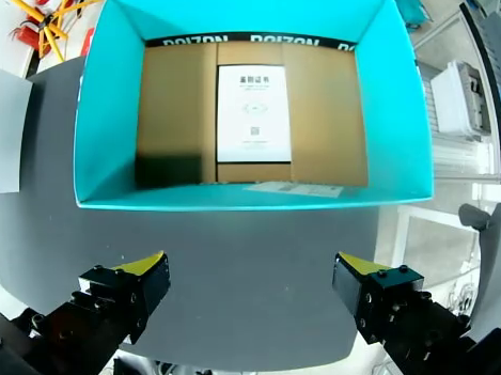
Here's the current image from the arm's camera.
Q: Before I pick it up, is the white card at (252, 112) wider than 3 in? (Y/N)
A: Y.
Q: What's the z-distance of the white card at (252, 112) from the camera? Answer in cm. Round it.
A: 34
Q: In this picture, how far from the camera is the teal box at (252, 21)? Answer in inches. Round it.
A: 11
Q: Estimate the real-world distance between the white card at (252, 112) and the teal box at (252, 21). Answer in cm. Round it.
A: 15
